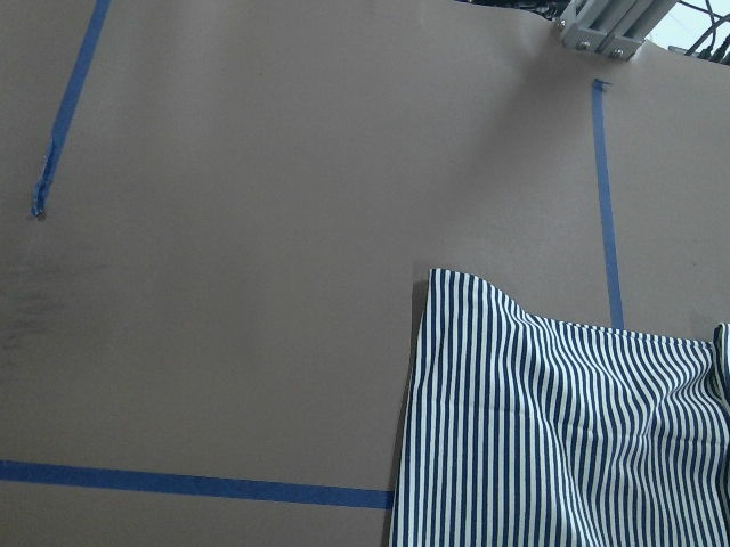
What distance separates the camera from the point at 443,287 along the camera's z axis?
36.1 centimetres

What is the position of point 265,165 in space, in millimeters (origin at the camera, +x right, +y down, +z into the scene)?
(-70, -77, 370)

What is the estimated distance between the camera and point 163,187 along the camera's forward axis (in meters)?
0.351

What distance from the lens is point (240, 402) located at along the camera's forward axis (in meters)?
0.315

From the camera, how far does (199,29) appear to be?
0.398 m

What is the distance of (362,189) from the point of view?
0.379m

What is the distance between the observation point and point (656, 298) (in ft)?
1.301

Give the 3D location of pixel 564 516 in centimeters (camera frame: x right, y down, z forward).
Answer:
(11.9, 14.4, 31.7)

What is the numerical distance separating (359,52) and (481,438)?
30.2cm

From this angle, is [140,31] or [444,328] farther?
[140,31]

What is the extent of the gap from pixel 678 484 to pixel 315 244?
28.8cm

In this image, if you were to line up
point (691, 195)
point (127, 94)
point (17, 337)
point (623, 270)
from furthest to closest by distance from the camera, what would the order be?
point (691, 195) → point (623, 270) → point (127, 94) → point (17, 337)

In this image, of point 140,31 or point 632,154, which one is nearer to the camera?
point 140,31

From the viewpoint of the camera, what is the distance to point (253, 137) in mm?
376

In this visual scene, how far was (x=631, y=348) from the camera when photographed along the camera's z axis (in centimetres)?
37.8

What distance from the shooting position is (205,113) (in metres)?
0.375

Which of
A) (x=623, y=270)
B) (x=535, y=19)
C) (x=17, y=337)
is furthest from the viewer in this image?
(x=535, y=19)

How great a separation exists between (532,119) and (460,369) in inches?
8.69

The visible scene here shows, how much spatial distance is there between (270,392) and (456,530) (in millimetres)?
136

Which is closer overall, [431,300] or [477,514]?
[477,514]

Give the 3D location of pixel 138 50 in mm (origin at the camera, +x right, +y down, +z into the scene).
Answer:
(-164, -163, 382)

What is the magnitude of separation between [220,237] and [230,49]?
15.4cm

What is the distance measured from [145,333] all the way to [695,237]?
41.5 cm
